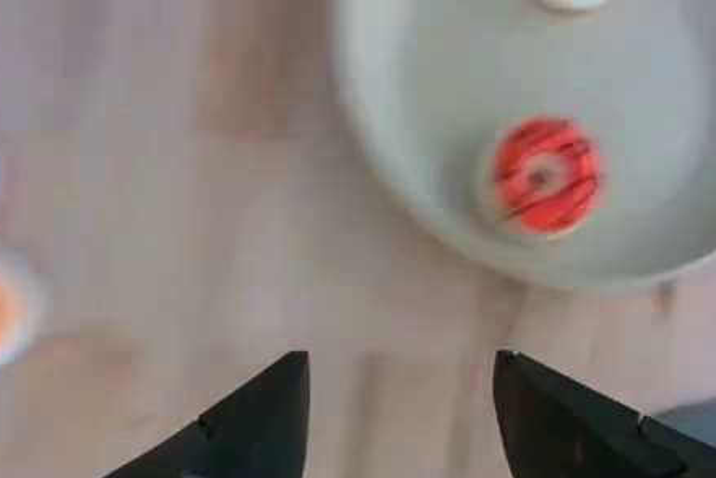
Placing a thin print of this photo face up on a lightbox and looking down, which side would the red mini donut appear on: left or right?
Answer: Right
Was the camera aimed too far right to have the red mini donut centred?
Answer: No
